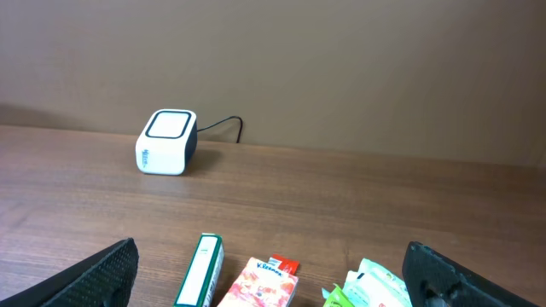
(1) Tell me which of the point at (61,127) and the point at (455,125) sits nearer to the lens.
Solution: the point at (455,125)
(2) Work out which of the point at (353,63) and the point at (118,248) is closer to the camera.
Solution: the point at (118,248)
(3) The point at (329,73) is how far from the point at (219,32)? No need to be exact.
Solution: about 9 inches
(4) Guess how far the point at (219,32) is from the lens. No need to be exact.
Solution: about 22 inches
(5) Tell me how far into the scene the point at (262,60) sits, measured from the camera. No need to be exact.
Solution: about 22 inches
